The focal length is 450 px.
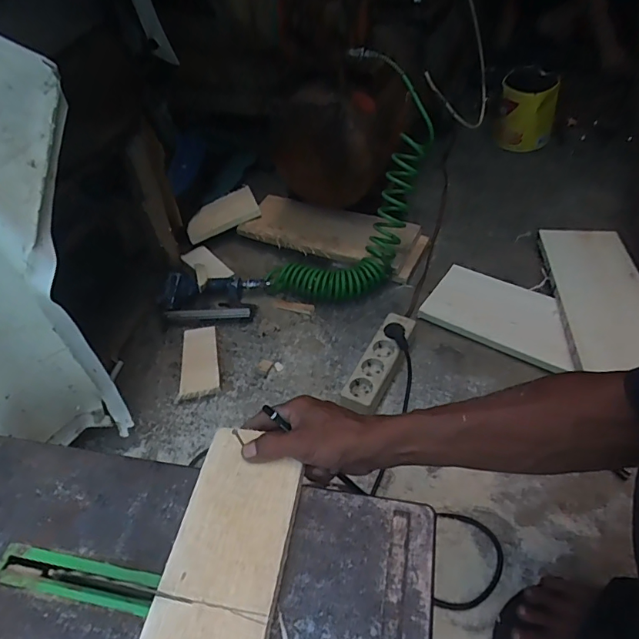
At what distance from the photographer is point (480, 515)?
2.014 ft

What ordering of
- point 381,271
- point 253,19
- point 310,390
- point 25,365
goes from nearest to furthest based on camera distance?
point 25,365, point 310,390, point 381,271, point 253,19

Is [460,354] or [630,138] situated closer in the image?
[460,354]

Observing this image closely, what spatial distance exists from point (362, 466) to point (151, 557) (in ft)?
0.673

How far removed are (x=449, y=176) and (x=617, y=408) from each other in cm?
84.1

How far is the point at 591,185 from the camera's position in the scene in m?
0.980

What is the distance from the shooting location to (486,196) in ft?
3.444

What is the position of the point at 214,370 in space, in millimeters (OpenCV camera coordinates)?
(-189, 92, 818)

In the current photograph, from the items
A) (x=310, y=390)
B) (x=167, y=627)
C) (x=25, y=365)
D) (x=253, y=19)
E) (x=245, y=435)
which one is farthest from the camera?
(x=253, y=19)

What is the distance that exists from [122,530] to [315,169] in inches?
28.32

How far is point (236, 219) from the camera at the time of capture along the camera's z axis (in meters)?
1.054

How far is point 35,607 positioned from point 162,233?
26.74 inches

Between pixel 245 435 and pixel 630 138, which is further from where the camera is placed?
pixel 630 138

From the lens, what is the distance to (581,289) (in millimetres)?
801

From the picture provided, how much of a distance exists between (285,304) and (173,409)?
0.294 m

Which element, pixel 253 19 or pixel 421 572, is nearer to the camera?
pixel 421 572

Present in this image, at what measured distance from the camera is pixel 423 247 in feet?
3.116

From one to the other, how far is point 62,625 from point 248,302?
0.635 m

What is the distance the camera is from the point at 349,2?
2.285ft

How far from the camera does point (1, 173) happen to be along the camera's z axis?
465mm

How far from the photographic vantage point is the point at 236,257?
41.05 inches

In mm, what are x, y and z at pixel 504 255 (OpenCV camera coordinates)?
(373, -128, 914)

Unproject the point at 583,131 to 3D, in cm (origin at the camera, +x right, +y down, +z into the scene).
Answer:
(62.9, -44.9, 108.3)
